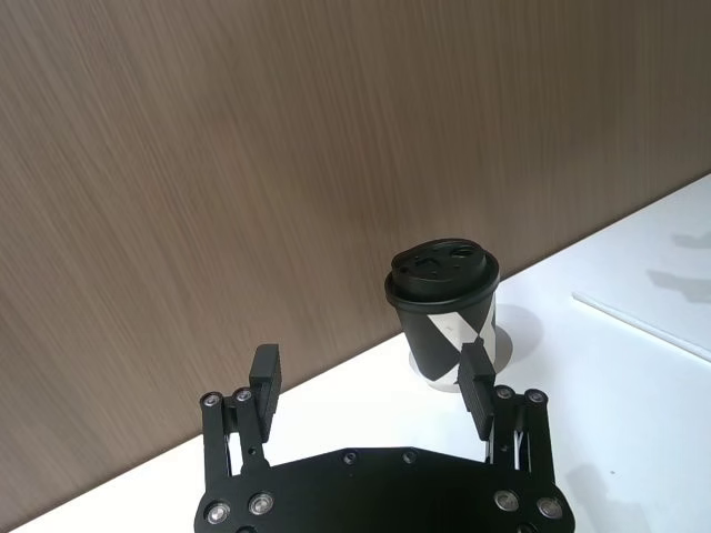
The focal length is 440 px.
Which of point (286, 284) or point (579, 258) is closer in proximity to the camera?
point (286, 284)

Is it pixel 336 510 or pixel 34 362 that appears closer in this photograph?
pixel 336 510

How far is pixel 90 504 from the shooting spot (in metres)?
0.356

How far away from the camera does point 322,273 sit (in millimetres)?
400

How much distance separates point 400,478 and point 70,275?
11.72 inches

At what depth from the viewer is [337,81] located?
1.156ft

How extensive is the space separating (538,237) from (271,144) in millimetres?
322

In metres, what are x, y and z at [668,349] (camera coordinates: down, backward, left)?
(0.064, -0.342, -0.248)

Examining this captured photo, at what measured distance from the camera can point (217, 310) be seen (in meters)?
0.369

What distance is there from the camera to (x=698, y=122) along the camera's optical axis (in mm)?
556

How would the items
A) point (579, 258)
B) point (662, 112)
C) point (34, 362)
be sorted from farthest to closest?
point (662, 112)
point (579, 258)
point (34, 362)

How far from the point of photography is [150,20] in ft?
0.946

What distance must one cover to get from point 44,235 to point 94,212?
0.117 ft

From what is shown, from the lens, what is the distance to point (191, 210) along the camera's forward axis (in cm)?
33.6

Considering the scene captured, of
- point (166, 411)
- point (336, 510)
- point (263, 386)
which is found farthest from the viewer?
point (166, 411)

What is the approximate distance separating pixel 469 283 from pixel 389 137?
0.156 meters

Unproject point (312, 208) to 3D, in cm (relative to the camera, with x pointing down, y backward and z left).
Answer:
(-5.2, -37.7, 3.6)

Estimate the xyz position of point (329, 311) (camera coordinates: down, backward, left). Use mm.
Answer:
(40, -415, 24)

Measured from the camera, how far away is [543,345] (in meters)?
0.381

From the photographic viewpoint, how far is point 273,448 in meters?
0.357

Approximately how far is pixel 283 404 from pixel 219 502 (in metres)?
0.293

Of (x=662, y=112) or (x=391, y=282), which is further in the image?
(x=662, y=112)

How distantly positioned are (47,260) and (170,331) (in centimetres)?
10.2
